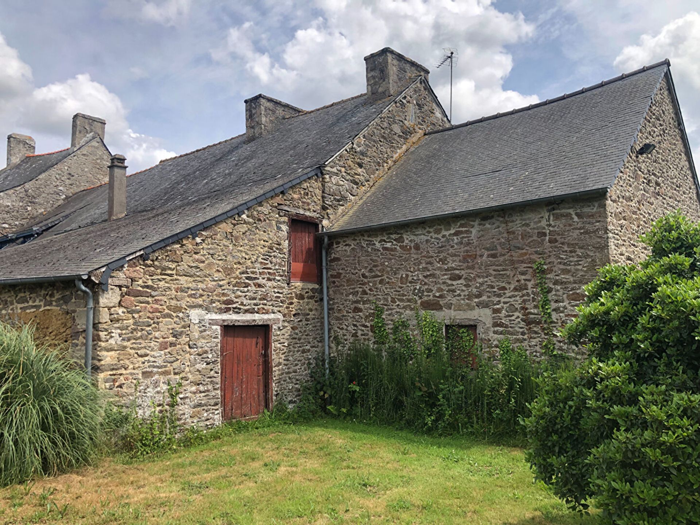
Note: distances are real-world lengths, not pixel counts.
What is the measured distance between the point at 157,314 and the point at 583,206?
692 centimetres

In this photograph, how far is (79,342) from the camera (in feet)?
24.1

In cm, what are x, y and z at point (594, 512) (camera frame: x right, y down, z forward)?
(245, 251, 502)

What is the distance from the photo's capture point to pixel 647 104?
953 centimetres

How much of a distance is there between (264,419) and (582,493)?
20.9 ft

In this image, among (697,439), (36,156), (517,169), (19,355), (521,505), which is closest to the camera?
(697,439)

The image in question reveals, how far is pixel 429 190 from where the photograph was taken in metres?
10.5

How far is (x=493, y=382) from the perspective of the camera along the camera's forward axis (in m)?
8.03

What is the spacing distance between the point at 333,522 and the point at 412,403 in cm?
411

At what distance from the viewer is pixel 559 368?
7.74 m

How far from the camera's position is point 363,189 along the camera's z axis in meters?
12.0

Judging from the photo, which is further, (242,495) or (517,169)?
(517,169)

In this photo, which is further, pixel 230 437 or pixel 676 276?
pixel 230 437

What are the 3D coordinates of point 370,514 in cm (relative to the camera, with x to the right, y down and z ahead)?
(21, 257, 509)

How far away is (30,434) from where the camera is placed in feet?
19.1

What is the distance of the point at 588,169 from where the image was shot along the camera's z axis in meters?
8.32

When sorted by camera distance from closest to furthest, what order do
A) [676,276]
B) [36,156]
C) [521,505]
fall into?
[676,276], [521,505], [36,156]

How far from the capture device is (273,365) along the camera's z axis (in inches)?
382

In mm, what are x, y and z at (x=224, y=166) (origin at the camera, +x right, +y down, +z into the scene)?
(-3625, -2762, 14438)

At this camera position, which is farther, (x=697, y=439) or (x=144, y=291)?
(x=144, y=291)

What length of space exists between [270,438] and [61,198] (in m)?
16.7

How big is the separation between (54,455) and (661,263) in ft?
22.5

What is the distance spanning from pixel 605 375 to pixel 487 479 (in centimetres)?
283
